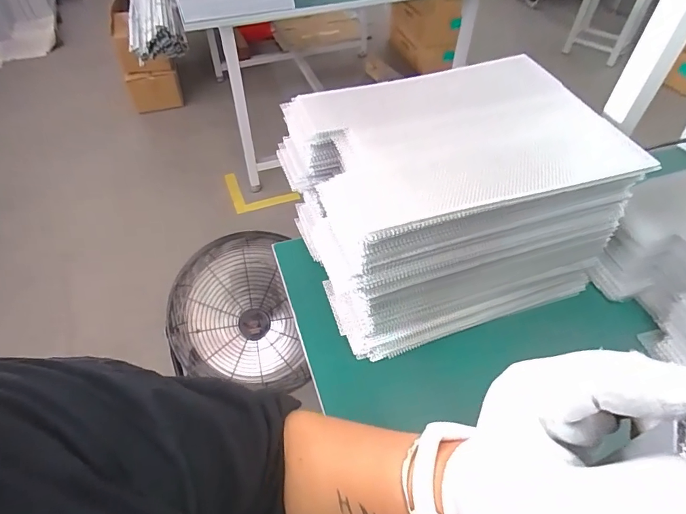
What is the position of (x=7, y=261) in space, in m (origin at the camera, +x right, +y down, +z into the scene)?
(-1.435, 0.020, 1.772)

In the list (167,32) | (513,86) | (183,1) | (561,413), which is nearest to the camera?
(561,413)

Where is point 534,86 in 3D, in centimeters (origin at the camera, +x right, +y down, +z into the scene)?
(24.0, -21.5, 54.3)

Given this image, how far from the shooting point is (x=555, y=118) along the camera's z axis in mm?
507

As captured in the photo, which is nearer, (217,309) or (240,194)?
(217,309)

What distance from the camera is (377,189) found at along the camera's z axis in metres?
0.455

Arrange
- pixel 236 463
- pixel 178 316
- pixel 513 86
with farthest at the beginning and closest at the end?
pixel 178 316, pixel 513 86, pixel 236 463

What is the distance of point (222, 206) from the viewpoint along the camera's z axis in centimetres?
198.9

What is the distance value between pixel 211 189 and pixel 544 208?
1.806 metres

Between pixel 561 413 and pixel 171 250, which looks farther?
pixel 171 250

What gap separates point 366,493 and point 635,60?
52.1 centimetres

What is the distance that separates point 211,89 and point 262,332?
209.4 cm

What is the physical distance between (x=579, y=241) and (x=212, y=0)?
3.984 ft

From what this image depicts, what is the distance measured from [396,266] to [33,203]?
209.2 cm

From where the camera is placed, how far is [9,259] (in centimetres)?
177.8

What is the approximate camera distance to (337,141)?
490mm

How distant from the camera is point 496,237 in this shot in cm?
46.6

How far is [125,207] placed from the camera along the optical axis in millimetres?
2005

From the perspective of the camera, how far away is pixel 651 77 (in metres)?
0.474

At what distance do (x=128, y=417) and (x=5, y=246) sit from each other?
202.9cm

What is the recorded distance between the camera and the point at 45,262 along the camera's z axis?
180.4 centimetres

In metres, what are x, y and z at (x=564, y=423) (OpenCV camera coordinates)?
(0.091, 0.068, 0.180)

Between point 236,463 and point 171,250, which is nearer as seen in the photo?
point 236,463
